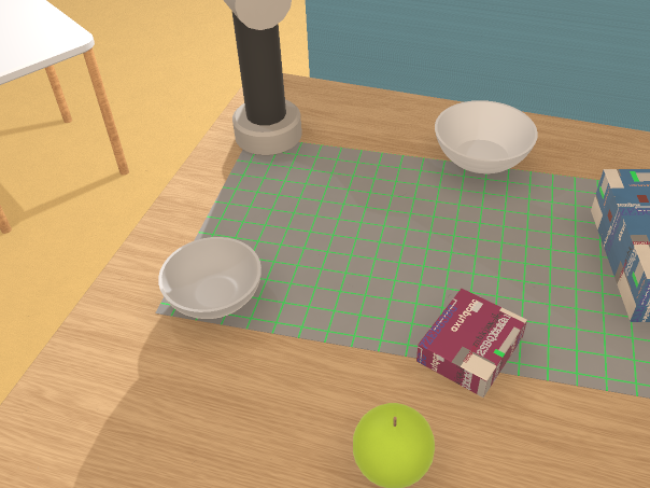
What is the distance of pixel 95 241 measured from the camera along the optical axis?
2.018 m

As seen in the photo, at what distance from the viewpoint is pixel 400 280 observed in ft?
2.349

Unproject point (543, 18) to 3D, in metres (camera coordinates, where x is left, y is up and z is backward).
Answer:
(-0.337, 0.346, -1.070)

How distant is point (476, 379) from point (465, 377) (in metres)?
0.011

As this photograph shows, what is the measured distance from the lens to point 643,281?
2.084 ft

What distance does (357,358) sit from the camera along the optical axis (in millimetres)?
652

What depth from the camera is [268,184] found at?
829mm

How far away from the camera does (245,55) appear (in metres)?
0.791

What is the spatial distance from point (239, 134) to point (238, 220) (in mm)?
128

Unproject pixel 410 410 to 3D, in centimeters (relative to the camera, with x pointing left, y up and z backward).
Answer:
(-6.7, -13.0, -54.9)

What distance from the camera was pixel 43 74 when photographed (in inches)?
104.61

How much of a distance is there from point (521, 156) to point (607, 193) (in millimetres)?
106

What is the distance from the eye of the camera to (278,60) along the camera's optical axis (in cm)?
80.6

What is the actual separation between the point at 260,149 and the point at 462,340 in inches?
14.40

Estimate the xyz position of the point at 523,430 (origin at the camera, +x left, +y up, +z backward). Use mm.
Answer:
(-168, -157, -592)

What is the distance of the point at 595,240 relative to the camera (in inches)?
29.34

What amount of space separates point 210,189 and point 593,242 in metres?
0.433
